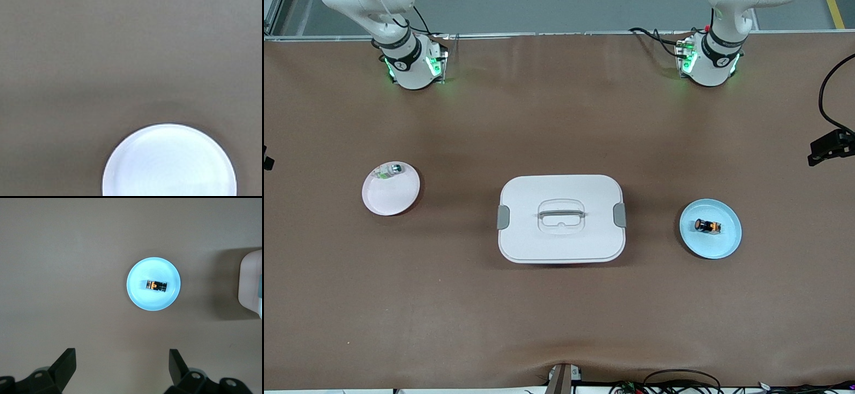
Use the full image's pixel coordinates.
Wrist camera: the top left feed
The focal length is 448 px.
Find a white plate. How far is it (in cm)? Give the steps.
Position in the image: (141, 169)
Opposite edges: (102, 188), (237, 188)
Size in pixels = 237 - 102 = 135 px
Physical size ≈ 18.4 cm
Distance from the camera = focal length * physical size / size in pixels = 448 * 18.4 / 135 = 61.1 cm
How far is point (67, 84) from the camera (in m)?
0.613
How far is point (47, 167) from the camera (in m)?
0.629
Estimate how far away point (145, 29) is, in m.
0.599
